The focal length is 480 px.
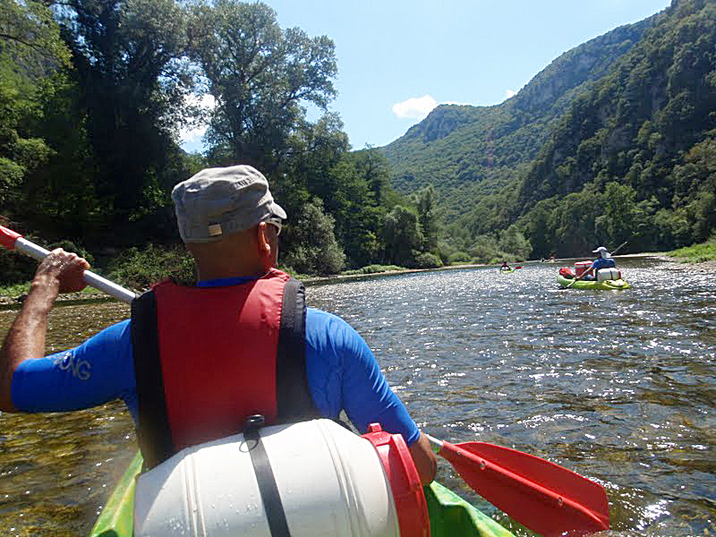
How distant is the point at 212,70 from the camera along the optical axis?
3253 cm

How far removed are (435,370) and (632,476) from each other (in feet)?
11.2

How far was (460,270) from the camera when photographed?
147 feet

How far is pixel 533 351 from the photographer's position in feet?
24.6

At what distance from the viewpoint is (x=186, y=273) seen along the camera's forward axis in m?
24.6

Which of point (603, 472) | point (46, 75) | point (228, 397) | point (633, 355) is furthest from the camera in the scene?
point (46, 75)

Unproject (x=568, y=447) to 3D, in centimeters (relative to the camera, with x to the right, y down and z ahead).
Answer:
(176, 149, 396)

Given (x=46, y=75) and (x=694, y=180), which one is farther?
(x=694, y=180)

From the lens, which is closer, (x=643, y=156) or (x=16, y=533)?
(x=16, y=533)

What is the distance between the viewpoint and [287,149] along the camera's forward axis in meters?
36.4

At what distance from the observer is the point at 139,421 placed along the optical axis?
147 cm

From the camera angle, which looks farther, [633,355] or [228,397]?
[633,355]

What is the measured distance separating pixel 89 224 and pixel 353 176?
3229 centimetres

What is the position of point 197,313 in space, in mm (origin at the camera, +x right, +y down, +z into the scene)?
(-476, 134, 1408)

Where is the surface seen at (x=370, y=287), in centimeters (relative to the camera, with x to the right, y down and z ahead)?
(63, 100, 2464)

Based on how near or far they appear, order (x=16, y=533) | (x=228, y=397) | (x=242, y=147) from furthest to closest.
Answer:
(x=242, y=147), (x=16, y=533), (x=228, y=397)

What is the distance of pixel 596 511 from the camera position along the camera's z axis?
2.54 m

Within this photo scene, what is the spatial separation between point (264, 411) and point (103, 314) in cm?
1423

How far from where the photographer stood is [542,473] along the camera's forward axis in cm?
260

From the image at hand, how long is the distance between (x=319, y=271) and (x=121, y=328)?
114 ft

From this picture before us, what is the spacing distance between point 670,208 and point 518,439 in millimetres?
74215

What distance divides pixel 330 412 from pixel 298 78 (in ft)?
117

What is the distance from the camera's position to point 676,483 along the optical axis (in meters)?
3.25
